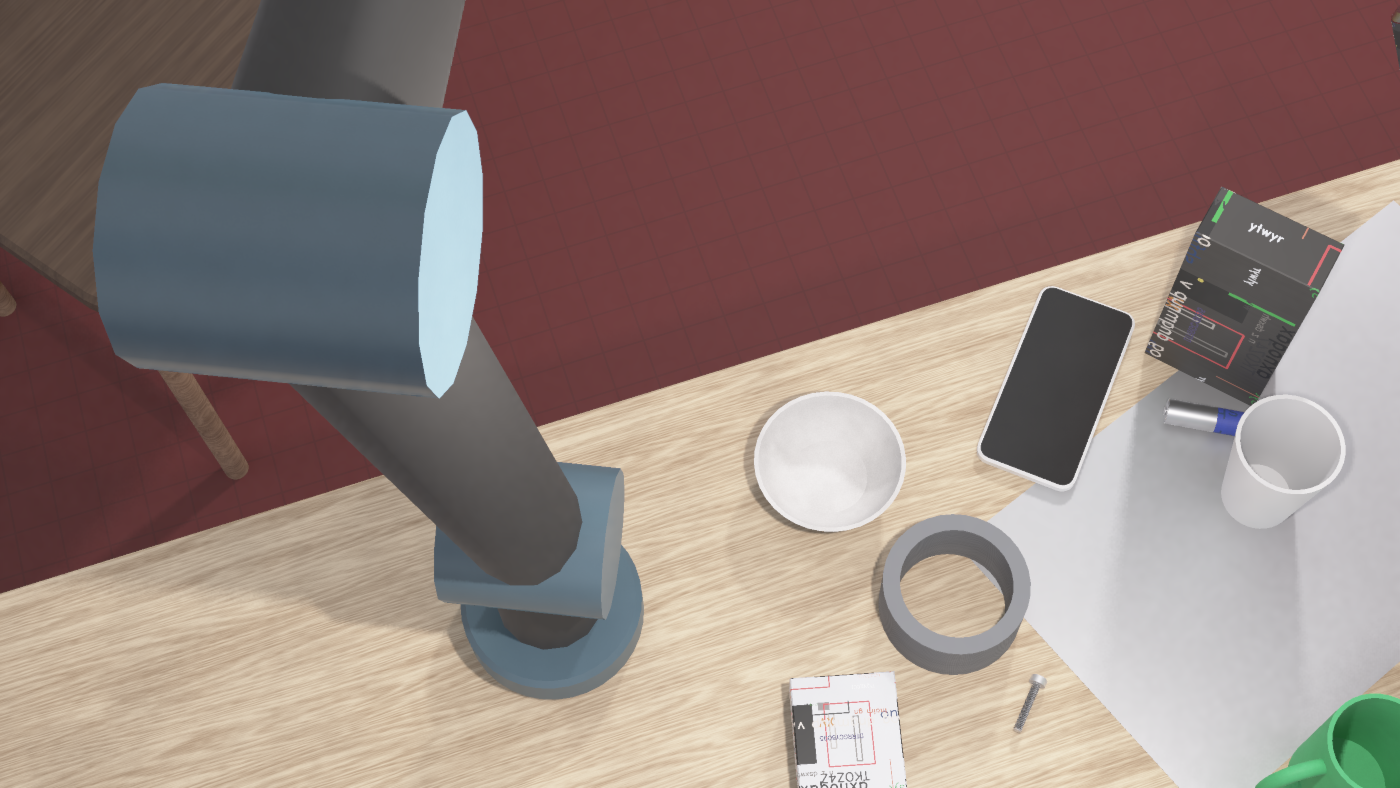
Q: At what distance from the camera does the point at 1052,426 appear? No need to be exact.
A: ~5 ft.
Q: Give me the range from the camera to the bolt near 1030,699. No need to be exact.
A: ~4 ft.
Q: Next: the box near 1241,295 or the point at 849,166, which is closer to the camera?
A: The box near 1241,295.
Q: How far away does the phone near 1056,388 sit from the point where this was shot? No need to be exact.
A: ~5 ft.
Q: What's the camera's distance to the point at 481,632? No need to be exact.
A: ~4 ft.
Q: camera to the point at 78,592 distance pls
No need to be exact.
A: ~4 ft.
